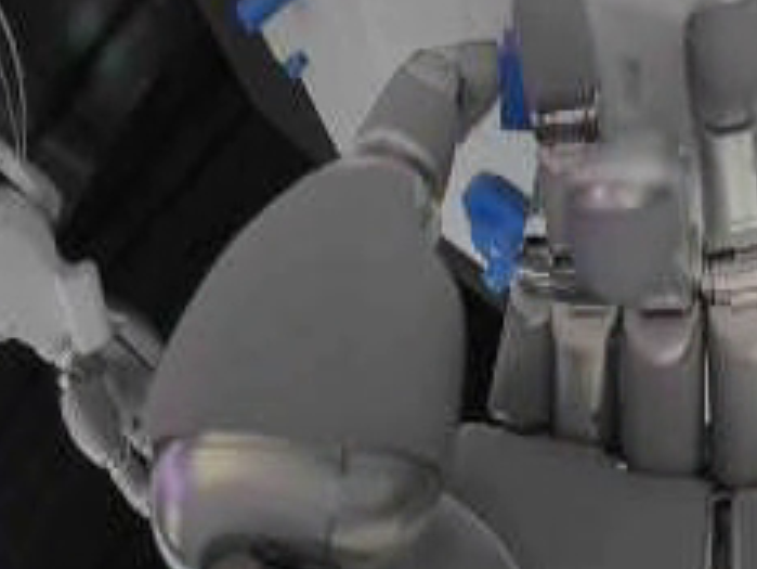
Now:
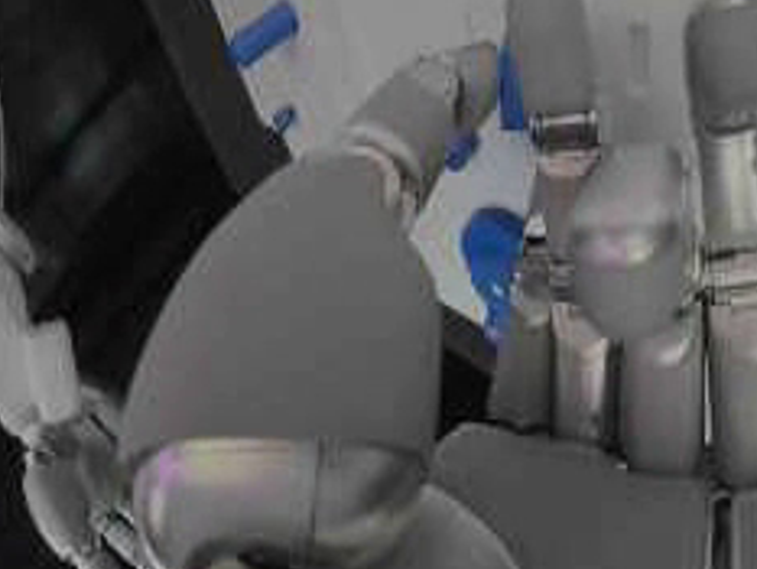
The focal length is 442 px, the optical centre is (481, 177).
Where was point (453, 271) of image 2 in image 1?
[454, 223]
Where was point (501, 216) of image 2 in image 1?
[501, 185]
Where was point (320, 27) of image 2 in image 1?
out of view
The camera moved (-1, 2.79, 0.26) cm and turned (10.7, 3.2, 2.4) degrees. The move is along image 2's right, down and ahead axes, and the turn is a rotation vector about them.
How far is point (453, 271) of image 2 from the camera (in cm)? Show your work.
In image 1: (454, 223)
Lens distortion: too large to triangulate
Depth ≈ 27.3 cm
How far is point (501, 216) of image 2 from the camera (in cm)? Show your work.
In image 1: (501, 185)
Lens distortion: too large to triangulate
Depth ≈ 20.2 cm
